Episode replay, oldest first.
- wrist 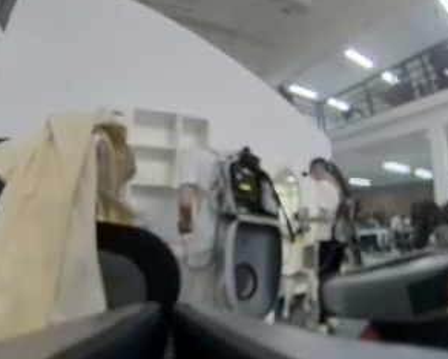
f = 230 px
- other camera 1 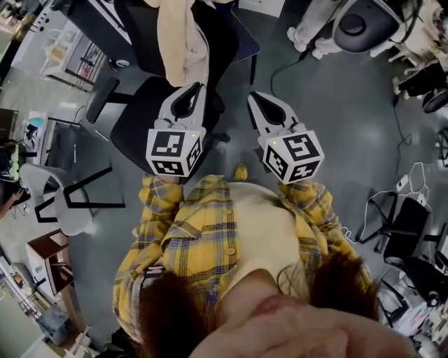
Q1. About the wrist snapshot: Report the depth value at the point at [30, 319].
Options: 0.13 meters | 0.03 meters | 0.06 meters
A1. 0.13 meters

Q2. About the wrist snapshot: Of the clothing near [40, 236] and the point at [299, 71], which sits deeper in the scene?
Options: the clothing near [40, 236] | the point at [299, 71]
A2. the point at [299, 71]

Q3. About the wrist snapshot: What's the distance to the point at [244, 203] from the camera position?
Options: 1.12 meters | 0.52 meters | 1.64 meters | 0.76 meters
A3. 1.12 meters

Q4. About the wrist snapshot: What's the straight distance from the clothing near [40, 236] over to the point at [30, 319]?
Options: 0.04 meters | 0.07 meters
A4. 0.07 meters

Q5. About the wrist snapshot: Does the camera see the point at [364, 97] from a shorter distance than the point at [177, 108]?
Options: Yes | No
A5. No

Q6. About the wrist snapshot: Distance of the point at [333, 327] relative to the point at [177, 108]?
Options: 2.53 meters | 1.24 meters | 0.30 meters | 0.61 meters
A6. 2.53 meters

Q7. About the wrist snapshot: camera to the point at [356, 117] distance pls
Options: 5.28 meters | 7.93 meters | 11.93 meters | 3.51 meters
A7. 5.28 meters

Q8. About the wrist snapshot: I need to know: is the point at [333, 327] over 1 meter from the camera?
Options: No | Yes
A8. Yes

